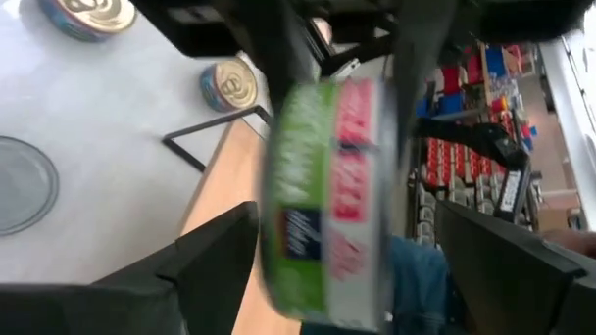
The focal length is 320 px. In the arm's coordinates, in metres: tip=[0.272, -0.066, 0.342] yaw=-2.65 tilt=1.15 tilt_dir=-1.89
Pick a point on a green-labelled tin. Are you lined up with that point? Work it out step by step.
Green-labelled tin: pixel (333, 188)
Where the gripper would land, going straight down: (0, 250)
Offset right in the image ≈ -0.029 m (measured in the arm's xy plane; from this camera angle, the point appears right of the landing spot)
Offset up in the image ≈ 0.003 m
Image right, in the arm's axes = (cos(yaw), sin(yaw)) = (cos(-2.65), sin(-2.65)) = (-0.882, -0.472)
Image up, in the arm's axes = (-sin(yaw), cos(yaw)) = (0.472, -0.882)
Move = offset right × image right + offset up × image up = -0.029 × (-0.882, -0.472) + 0.003 × (0.472, -0.882) = (0.027, 0.011) m
New position = tip + move = (0.272, -0.066) + (0.027, 0.011) = (0.299, -0.055) m
Distance to move = √(0.027² + 0.011²) = 0.029 m
Lined up (within 0.02 m)? 0.029 ≥ 0.02, so no
